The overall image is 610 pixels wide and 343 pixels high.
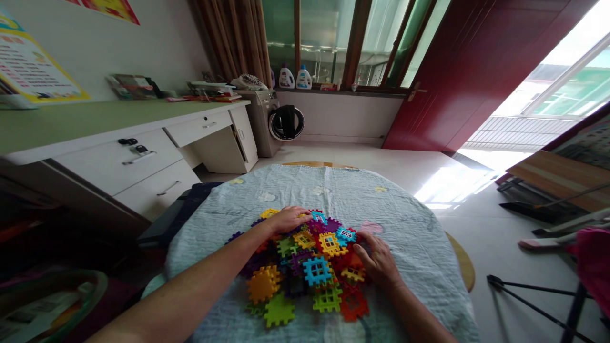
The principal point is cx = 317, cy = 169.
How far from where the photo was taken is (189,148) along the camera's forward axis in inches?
47.67

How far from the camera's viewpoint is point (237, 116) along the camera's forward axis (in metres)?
1.07

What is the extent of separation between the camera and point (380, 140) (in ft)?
7.94

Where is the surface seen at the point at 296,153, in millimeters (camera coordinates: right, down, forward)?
(-287, -291, 2001)

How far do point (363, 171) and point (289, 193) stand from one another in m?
0.41

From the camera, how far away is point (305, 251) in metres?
0.34

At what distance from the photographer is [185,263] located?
33.2cm

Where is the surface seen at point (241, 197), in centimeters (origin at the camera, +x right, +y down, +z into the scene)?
(-27.7, 13.5, 53.9)

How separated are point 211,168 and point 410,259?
161.9 centimetres

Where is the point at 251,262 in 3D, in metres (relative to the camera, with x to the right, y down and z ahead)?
(-0.151, 0.283, 0.338)

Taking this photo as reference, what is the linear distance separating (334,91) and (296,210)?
2133 mm

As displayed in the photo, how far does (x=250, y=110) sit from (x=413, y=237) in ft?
5.13

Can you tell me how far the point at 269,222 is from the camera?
1.096ft

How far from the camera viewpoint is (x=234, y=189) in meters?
0.57

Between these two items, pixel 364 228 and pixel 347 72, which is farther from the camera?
pixel 347 72

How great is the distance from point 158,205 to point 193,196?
0.631 feet

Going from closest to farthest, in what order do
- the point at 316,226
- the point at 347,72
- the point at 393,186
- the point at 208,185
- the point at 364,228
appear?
the point at 316,226 < the point at 364,228 < the point at 208,185 < the point at 393,186 < the point at 347,72

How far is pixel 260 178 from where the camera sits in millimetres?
642

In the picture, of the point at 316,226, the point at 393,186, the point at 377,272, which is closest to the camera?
the point at 377,272

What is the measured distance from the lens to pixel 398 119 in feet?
6.32

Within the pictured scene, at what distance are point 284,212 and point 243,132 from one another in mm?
1090

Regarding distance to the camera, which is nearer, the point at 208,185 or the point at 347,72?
the point at 208,185

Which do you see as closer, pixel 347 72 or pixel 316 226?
pixel 316 226
